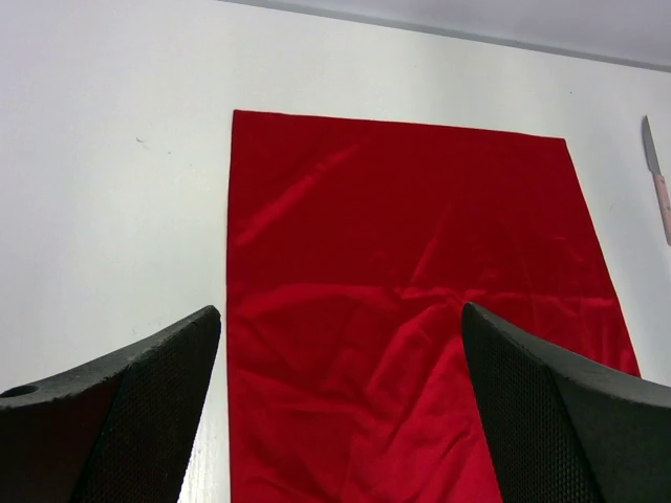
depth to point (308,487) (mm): 363
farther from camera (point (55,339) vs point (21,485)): point (55,339)
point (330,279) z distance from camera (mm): 436
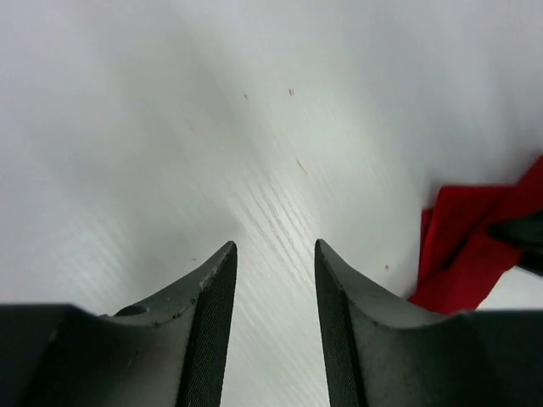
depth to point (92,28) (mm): 164
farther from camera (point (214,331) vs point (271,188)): point (271,188)
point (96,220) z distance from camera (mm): 169
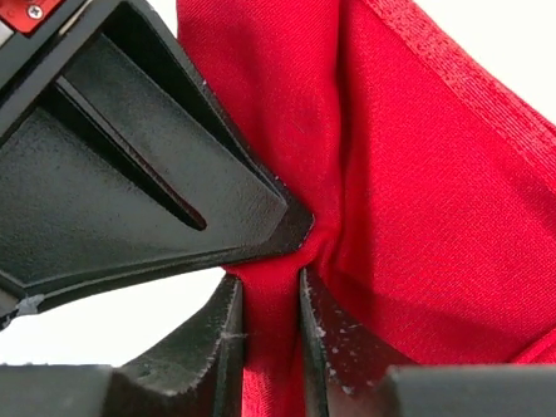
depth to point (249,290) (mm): 131
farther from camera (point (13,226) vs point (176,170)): point (176,170)
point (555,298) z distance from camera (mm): 115
